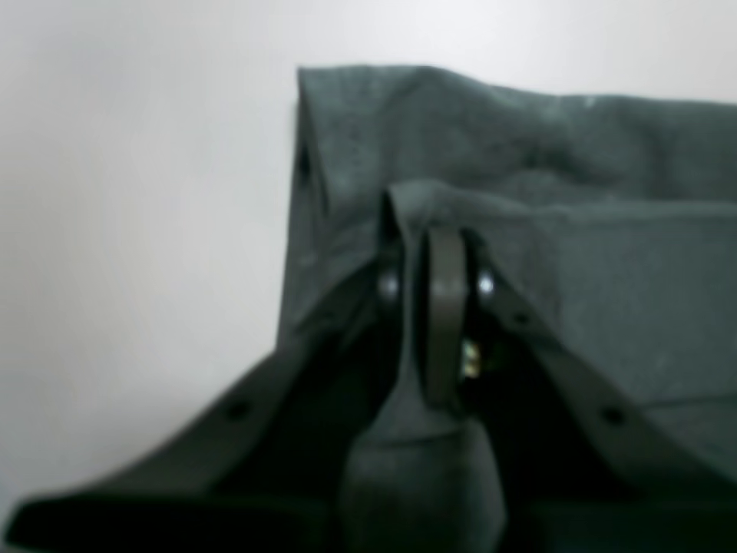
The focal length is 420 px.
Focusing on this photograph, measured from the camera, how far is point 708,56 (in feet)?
0.42

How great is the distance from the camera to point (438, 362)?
4.11 inches

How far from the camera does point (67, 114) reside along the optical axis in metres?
0.13

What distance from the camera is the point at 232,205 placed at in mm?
131

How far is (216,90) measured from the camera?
127mm

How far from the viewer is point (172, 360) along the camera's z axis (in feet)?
0.46

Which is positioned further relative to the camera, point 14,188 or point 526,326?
point 14,188

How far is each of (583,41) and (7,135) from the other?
0.583ft

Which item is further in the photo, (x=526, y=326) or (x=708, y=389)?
(x=708, y=389)

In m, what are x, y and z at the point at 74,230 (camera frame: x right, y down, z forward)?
(-0.087, -0.014, 0.137)

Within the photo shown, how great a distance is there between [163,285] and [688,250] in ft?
0.58

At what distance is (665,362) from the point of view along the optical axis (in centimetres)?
13.7

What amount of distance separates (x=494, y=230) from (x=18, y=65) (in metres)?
0.14

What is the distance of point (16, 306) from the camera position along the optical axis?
0.14 meters

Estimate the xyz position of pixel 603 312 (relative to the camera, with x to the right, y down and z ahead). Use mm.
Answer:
(82, 13, 136)

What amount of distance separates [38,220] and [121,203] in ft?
0.09

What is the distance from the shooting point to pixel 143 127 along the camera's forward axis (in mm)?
130

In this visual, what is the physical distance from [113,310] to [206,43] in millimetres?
85

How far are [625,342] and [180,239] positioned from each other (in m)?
0.15

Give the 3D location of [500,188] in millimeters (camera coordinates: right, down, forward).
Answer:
(44, -29, 134)
